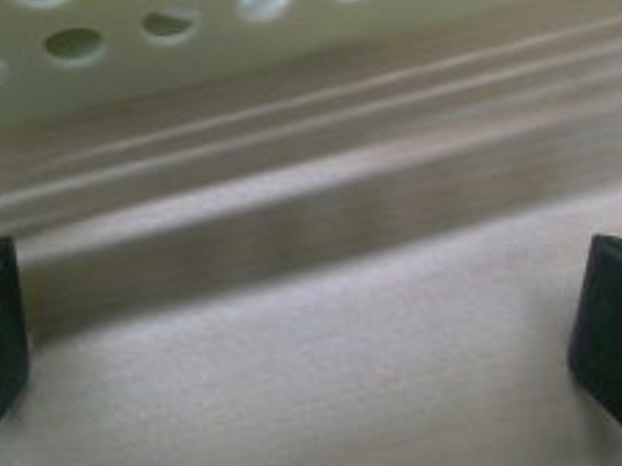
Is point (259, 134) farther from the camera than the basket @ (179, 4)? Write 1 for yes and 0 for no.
1
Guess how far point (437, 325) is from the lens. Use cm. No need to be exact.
roughly 10 cm
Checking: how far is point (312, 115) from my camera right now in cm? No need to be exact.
roughly 11 cm
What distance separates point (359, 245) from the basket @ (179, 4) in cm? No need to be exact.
roughly 5 cm
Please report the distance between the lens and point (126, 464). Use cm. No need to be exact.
roughly 9 cm
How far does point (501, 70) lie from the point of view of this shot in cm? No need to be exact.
roughly 12 cm
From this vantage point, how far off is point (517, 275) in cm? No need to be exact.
roughly 11 cm
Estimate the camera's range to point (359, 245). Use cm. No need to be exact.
roughly 11 cm
